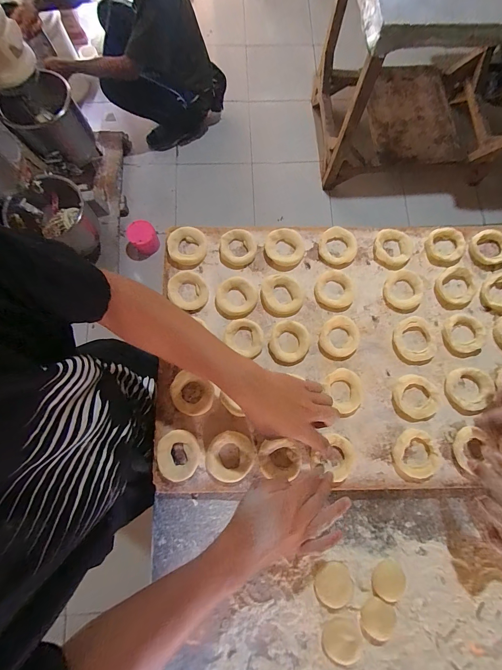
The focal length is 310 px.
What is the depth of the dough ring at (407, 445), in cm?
45.9
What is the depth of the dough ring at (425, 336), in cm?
49.6
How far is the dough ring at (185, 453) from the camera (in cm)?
45.2
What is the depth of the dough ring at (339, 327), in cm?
49.4
